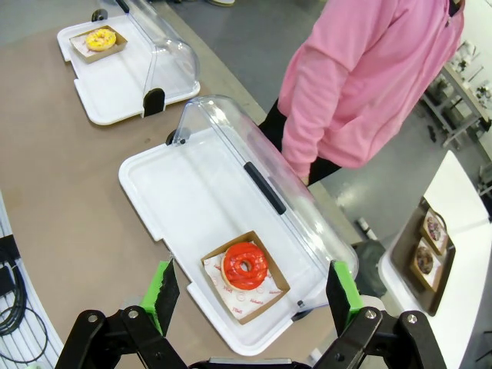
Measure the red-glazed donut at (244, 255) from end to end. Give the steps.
Actual size ≈ 9.0 cm
Opposite edges: (244, 242), (244, 289)
Size in the image = 289 − 242 = 47 px
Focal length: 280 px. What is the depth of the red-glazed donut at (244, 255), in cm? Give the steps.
Distance = focal length × actual size ÷ size in the image = 280 × 9.0 ÷ 47 = 53.6 cm
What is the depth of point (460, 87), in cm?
274.1
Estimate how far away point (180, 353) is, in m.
0.428
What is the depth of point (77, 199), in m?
0.481
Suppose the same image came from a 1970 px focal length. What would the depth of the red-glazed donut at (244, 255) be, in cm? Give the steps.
Distance = focal length × actual size ÷ size in the image = 1970 × 9.0 ÷ 47 = 377.2 cm
